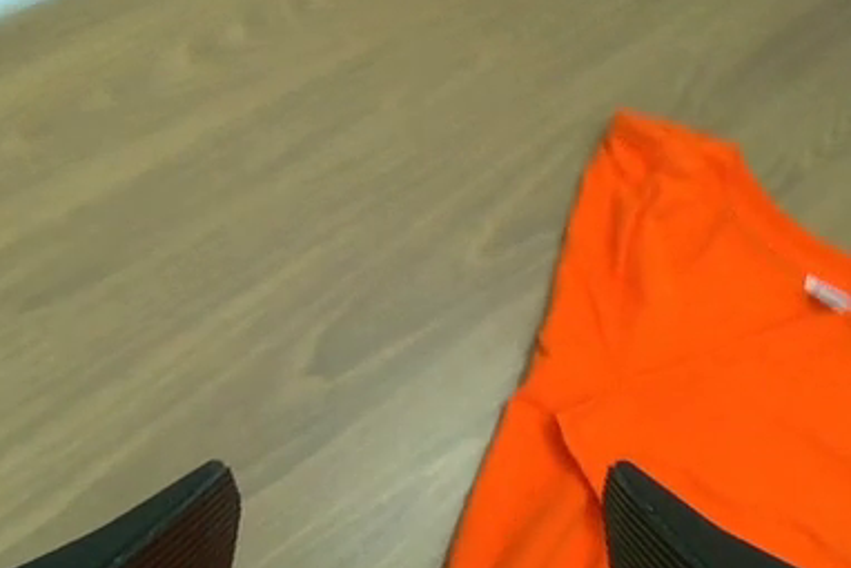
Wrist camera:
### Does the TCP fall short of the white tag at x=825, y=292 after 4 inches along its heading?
yes

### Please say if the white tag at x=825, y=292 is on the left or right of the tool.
right

